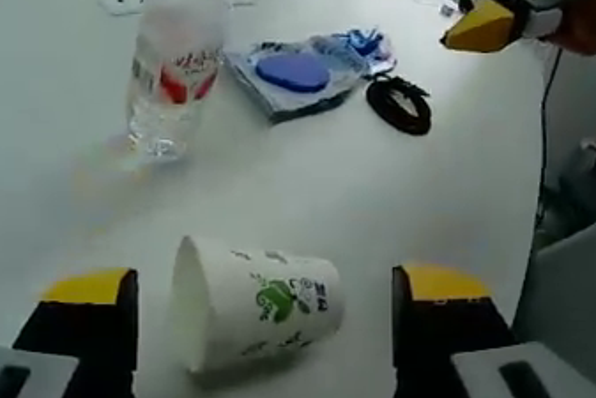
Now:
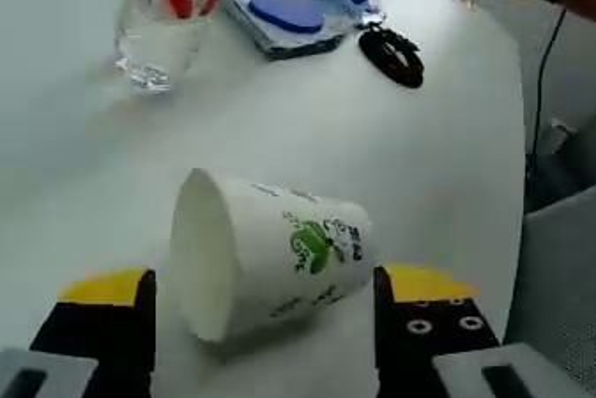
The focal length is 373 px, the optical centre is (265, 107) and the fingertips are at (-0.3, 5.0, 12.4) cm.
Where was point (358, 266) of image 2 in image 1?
[324, 315]
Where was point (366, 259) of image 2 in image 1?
[333, 309]
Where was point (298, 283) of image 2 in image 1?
[263, 330]
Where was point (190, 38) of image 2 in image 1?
[189, 117]
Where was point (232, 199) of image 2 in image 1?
[208, 262]
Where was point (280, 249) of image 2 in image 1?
[247, 303]
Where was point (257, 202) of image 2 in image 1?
[229, 265]
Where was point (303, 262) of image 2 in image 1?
[267, 314]
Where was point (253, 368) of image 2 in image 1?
out of view
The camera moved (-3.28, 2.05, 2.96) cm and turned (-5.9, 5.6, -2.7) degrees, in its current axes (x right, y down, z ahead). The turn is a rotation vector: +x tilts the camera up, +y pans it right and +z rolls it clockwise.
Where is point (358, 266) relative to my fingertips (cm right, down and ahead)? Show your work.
Same point in image 1: (324, 315)
Lens distortion: large, but it has little effect on this depth
Corrected for the turn = (324, 315) rotated by (5.9, -5.6, 2.7) degrees = (277, 267)
Disparity in x = 277 − 358 = -81 px
Pixels from centre = 277 − 265 = 12 px
Depth = (focal length × move right − pixels from centre × move ahead) / disparity = (373 × (-3.28) − 12 × 2.96) / (-81) = (-1223.44 − 35.52) / (-81) = -1258.96 / (-81) = 15.5 cm
Right of the camera ≈ 4.2 cm
Down from the camera ≈ 7.3 cm
From the fingertips = (right, down, depth) − fingertips = (4.2, 7.3, 15.5) − (-0.3, 5.0, 12.4) = (4.5, 2.3, 3.1) cm
Would closing now pinch that exact spot? no
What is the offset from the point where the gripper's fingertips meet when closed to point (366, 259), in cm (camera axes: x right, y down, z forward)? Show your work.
Same point in image 1: (333, 309)
Lens distortion: large, but it has little effect on this depth
Corrected for the turn = (333, 309) rotated by (5.9, -5.6, 2.7) degrees = (285, 262)
Disparity in x = 285 − 366 = -81 px
Pixels from centre = 285 − 265 = 20 px
Depth = (focal length × move right − pixels from centre × move ahead) / disparity = (373 × (-3.28) − 20 × 2.96) / (-81) = (-1223.44 − 59.2) / (-81) = -1282.64 / (-81) = 15.8 cm
Right of the camera ≈ 4.7 cm
Down from the camera ≈ 7.0 cm
From the fingertips = (right, down, depth) − fingertips = (4.7, 7.0, 15.8) − (-0.3, 5.0, 12.4) = (5.0, 2.0, 3.4) cm
Would closing now pinch that exact spot? no
